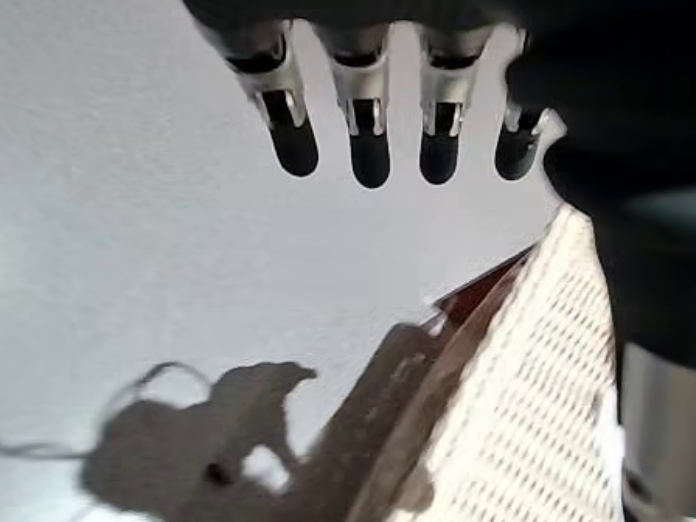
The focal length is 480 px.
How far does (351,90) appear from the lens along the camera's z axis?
0.15 m

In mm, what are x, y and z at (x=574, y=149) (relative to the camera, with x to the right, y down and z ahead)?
(29, -14, 63)

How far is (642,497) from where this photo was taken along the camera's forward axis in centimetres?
7.6

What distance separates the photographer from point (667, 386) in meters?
0.06

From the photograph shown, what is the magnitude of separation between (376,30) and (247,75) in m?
0.04

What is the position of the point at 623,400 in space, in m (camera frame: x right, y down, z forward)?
(0.043, 0.022, 0.072)

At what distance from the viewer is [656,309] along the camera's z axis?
59 mm

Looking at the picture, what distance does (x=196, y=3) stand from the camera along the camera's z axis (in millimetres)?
86

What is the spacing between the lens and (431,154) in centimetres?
18.5

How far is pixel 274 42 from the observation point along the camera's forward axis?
119mm

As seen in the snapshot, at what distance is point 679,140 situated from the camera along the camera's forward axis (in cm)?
4.9

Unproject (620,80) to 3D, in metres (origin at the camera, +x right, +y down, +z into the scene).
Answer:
(0.028, -0.019, 0.051)

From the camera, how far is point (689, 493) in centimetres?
6.9
